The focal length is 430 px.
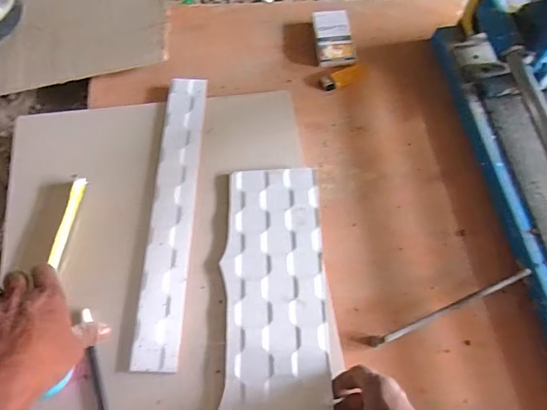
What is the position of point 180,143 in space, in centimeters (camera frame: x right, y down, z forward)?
(-12.5, -8.3, 57.5)

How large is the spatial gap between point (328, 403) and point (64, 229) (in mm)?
363

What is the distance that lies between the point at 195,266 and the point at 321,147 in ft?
0.790

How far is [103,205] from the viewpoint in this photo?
1.802 ft

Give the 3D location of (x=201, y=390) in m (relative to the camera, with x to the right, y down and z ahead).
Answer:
(-0.078, 0.201, 0.464)

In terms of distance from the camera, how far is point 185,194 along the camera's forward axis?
1.782 ft

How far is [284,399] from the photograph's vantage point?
45.5 cm

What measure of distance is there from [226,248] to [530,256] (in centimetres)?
36.7

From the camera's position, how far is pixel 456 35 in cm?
65.3

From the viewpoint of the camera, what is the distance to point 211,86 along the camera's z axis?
2.067ft

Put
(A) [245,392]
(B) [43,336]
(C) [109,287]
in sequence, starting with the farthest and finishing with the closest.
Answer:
1. (C) [109,287]
2. (A) [245,392]
3. (B) [43,336]

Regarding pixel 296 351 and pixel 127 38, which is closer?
pixel 296 351

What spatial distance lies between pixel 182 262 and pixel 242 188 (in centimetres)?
12.1

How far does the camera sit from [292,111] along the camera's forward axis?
2.043 feet

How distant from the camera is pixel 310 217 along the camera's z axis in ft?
1.744

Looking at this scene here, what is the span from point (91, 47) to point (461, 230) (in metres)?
0.582

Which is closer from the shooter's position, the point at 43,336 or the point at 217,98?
the point at 43,336

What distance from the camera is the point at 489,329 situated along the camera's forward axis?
20.67 inches

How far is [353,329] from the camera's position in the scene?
1.690ft

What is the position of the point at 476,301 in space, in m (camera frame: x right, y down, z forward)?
(0.247, 0.118, 0.537)

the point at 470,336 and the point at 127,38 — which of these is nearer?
the point at 470,336

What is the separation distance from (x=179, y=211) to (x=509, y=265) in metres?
0.411

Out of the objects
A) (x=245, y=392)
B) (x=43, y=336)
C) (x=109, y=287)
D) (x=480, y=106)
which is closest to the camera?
(x=43, y=336)
